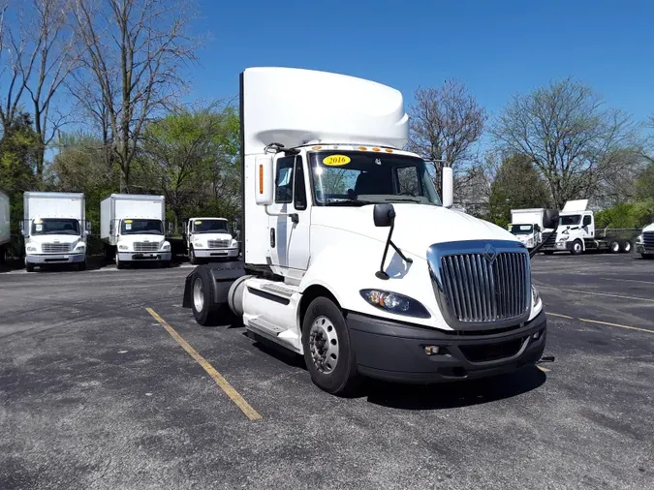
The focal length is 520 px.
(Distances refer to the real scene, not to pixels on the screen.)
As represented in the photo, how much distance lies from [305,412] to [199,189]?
3658cm

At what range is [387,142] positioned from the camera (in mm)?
6785

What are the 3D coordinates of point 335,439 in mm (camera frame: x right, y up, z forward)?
(67, -1499, 4012)

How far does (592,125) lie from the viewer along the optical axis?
137 ft

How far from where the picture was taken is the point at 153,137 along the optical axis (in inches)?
1387

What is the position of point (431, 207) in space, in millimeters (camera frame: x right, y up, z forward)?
(1133, 404, 5629)

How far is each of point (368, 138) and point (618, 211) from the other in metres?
42.6

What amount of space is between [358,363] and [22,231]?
21.0 metres

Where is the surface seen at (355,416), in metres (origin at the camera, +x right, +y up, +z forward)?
(0.24, -1.48, 4.47)

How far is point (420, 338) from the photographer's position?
427 centimetres

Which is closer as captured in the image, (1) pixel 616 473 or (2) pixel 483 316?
(1) pixel 616 473

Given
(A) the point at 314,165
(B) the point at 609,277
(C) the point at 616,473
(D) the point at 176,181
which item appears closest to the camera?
(C) the point at 616,473

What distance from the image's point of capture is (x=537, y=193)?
147ft

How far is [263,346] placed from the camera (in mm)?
7133

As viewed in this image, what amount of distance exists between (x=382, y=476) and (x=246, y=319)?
360cm

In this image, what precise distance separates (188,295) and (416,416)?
5.79 m

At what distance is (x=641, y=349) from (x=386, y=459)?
5129 mm

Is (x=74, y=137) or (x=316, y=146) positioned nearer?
(x=316, y=146)

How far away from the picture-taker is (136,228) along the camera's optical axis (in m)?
23.1

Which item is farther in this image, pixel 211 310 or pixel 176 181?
pixel 176 181

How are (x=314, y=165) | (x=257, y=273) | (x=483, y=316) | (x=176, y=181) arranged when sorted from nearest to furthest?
(x=483, y=316)
(x=314, y=165)
(x=257, y=273)
(x=176, y=181)

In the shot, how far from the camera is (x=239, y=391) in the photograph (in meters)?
5.16

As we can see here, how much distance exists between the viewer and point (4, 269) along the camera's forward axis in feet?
73.3
